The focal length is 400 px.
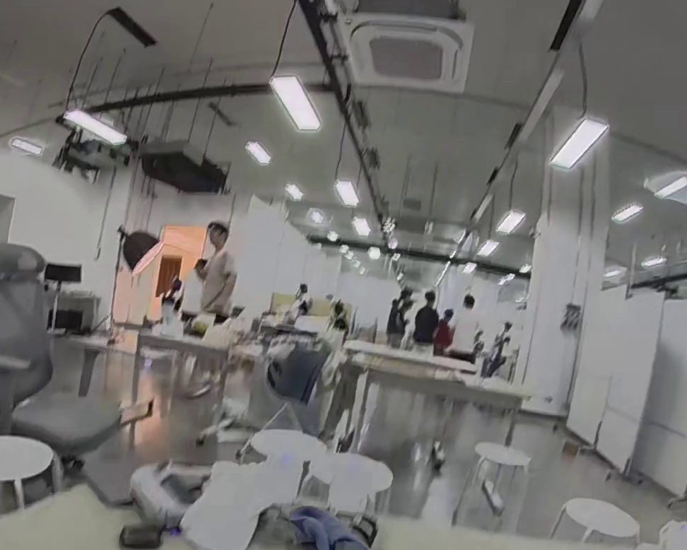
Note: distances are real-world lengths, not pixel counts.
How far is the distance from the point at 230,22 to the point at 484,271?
588.6cm

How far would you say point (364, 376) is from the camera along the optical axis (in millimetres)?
2290

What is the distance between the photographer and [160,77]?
6.237m

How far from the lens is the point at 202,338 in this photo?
2.566 meters

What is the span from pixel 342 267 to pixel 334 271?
0.579 ft

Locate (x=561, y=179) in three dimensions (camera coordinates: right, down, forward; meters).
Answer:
(3.525, -1.726, 5.962)

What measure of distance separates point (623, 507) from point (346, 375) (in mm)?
2459

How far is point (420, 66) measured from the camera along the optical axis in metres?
3.300

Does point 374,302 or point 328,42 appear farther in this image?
point 374,302

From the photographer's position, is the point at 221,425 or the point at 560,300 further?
the point at 560,300

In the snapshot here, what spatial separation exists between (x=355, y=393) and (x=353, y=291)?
478.4 centimetres

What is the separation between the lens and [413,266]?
7595mm

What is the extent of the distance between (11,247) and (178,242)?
19.942 ft

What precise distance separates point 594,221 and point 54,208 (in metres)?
9.120

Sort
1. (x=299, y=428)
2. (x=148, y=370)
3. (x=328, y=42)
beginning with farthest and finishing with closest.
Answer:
(x=148, y=370), (x=328, y=42), (x=299, y=428)

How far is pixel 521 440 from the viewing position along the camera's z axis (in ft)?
13.579

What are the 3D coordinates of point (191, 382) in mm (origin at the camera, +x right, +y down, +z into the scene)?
(-1944, 1315, 4709)

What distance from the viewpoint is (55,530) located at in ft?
1.787

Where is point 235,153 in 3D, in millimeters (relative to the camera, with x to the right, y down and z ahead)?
(-2057, -2453, 7550)

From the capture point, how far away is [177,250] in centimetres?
717.7

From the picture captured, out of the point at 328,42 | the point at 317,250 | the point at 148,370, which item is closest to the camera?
the point at 328,42

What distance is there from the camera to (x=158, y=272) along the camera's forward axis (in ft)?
23.078
